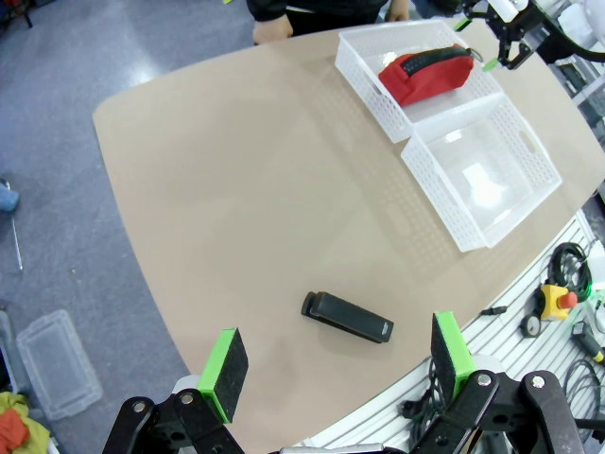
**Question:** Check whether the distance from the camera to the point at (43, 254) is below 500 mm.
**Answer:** no

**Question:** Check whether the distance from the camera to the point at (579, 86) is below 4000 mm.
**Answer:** yes

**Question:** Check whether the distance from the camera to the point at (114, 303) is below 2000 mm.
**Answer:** yes

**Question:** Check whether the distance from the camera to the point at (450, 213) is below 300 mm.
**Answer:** no

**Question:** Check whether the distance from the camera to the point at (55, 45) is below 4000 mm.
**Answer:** yes

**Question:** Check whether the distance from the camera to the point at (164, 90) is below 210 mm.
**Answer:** no

